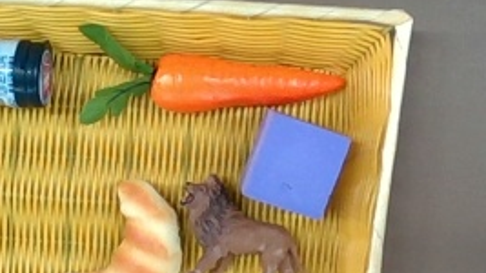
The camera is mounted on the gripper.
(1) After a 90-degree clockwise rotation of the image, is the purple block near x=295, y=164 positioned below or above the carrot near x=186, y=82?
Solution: Below.
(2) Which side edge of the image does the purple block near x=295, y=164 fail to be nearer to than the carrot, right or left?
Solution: Left.
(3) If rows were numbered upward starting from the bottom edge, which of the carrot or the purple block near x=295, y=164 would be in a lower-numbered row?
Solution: The purple block.
